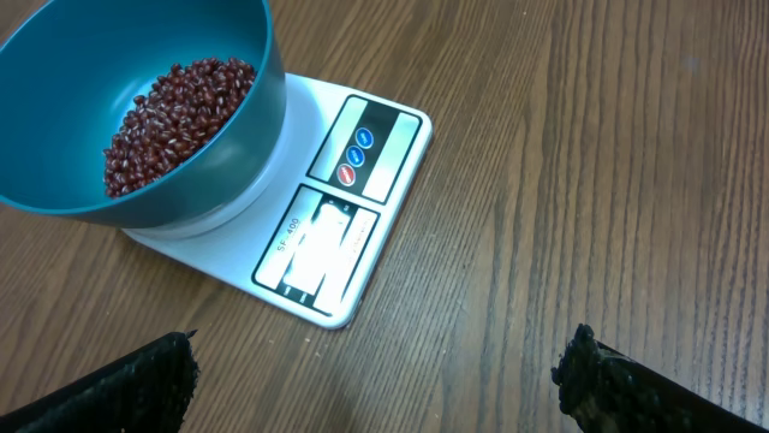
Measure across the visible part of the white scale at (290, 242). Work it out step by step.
True span ≈ 15.0 cm
Edges: (233, 286), (324, 82)
Span in pixels = sqrt((324 - 233)^2 + (286 - 82)^2) = 223 px
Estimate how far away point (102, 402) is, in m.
0.067
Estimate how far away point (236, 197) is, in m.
0.223
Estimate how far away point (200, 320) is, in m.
0.247
